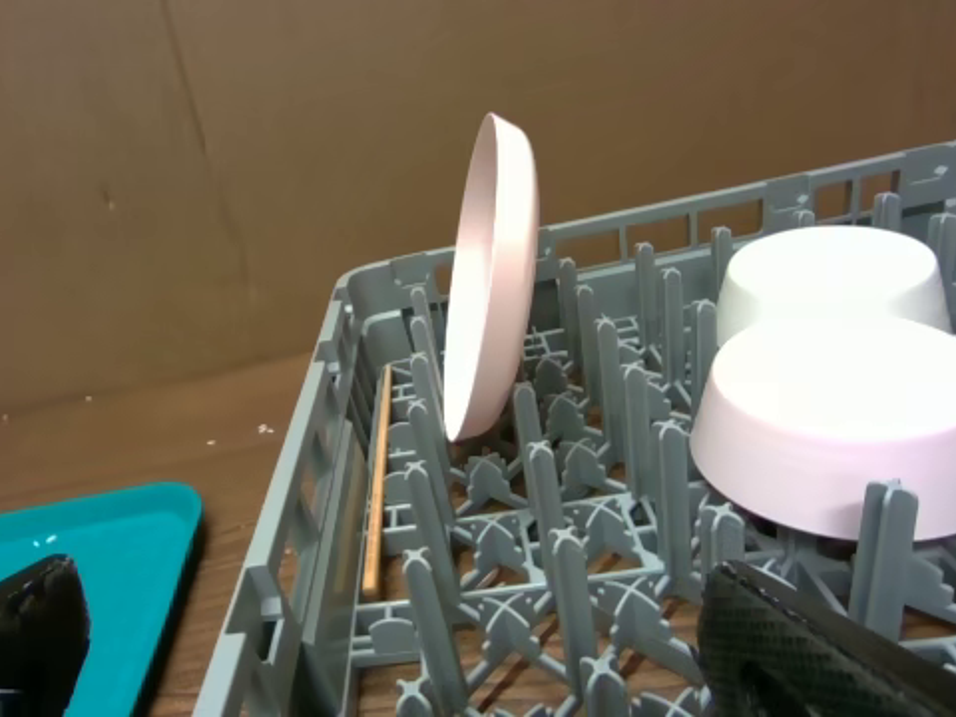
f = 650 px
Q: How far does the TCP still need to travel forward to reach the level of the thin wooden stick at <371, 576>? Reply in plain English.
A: About 0.175 meters along the axis.
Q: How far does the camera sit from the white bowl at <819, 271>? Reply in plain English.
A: It's roughly 0.342 meters from the lens.
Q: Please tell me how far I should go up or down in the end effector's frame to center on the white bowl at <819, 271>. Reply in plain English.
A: It's 0.030 meters down in the gripper's frame.
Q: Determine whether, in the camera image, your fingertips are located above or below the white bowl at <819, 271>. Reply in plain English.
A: The fingertips appear below the white bowl at <819, 271> in the camera image.
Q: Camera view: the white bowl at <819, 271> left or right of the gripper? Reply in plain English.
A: Going by the photo, right.
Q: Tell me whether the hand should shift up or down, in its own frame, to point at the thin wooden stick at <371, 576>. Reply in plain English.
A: Shift down.
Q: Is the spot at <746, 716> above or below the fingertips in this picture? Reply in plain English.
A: The spot at <746, 716> appears below the fingertips in the picture.
